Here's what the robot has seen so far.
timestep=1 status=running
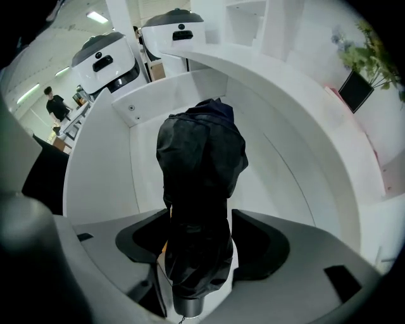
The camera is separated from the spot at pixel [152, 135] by 8.2 inches.
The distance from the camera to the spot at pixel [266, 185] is 6.3 inches.
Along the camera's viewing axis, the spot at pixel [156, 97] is 7.5 inches out.
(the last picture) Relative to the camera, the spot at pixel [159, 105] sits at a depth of 8.2 inches.
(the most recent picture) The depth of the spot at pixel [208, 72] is 7.1 inches.
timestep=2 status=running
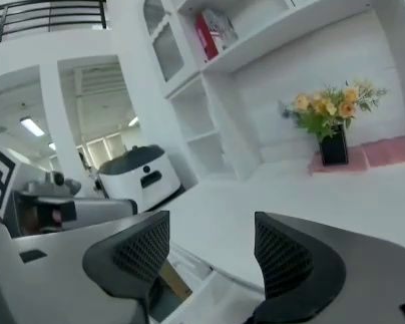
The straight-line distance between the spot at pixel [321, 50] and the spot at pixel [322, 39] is 1.8 inches.
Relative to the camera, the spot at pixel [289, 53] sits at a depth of 18.3 inches.
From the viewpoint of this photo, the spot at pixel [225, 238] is 15.7 inches away.
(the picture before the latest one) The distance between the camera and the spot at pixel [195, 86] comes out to 7.8 inches.
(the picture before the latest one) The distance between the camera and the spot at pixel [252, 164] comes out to 6.9 inches.
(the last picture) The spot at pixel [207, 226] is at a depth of 18.9 inches.
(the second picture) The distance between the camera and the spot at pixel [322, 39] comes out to 13.8 inches.
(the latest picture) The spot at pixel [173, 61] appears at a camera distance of 24.6 inches.
